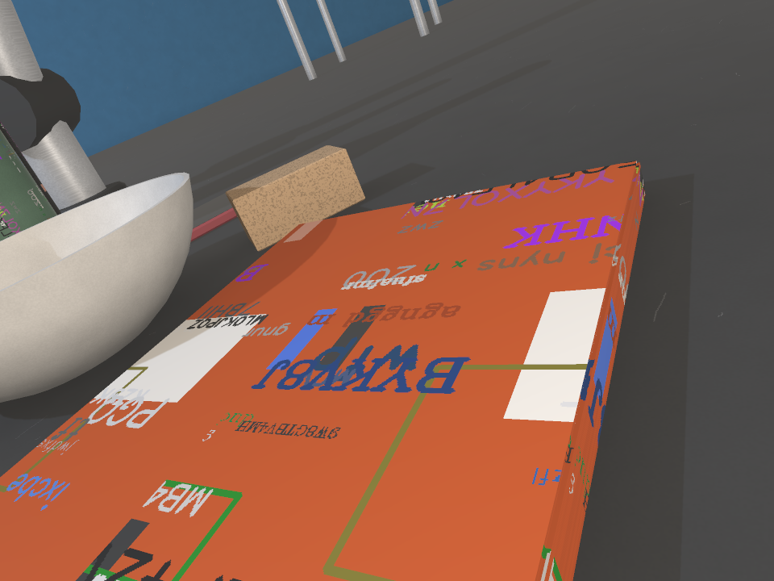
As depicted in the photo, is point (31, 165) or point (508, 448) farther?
point (31, 165)

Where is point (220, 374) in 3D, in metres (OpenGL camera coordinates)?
(-0.054, -0.027, -0.180)

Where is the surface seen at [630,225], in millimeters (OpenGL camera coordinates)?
(79, 21, -180)

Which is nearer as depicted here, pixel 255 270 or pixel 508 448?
pixel 508 448

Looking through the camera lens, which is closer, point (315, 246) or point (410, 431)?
point (410, 431)

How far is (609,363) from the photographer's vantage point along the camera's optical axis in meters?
0.135

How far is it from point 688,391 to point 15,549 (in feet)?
0.543

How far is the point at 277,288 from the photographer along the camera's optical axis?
22.9 centimetres

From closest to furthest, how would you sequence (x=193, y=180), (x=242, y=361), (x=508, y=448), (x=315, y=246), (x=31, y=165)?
(x=508, y=448)
(x=242, y=361)
(x=315, y=246)
(x=31, y=165)
(x=193, y=180)

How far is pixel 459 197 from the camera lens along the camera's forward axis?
0.245 metres

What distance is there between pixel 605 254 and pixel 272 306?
0.122 m

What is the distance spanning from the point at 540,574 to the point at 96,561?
0.320 feet

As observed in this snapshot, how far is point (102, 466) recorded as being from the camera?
0.157 m

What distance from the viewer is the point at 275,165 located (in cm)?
59.0

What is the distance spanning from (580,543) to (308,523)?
0.052m

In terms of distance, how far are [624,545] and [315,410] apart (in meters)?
0.077

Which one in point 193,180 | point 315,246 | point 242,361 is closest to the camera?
point 242,361

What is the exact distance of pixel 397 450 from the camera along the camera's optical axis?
0.119 metres

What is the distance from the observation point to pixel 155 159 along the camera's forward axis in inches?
49.00

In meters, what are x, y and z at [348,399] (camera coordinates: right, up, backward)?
(-0.010, -0.028, -0.142)

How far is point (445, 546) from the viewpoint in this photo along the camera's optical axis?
0.094 metres

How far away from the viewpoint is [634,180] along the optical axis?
197 millimetres
